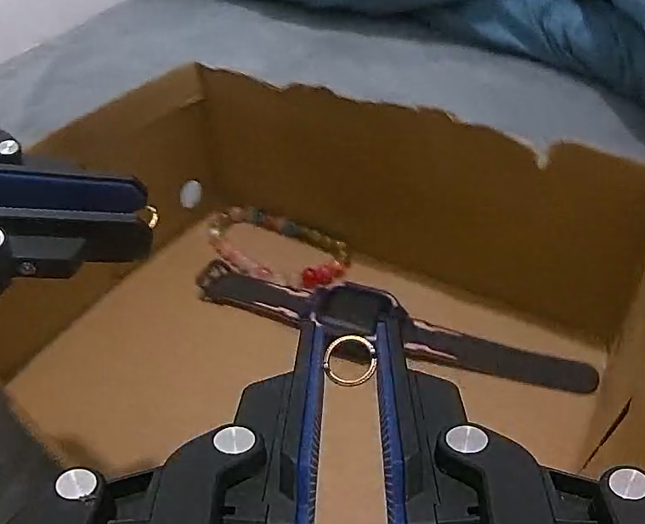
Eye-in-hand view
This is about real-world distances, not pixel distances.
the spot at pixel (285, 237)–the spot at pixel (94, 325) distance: 0.14 m
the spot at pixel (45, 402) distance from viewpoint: 0.26 m
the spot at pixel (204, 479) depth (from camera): 0.07 m
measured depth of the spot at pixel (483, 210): 0.26 m
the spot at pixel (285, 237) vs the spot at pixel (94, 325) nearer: the spot at pixel (94, 325)
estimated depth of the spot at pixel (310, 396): 0.10 m
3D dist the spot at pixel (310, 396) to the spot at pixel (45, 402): 0.23 m
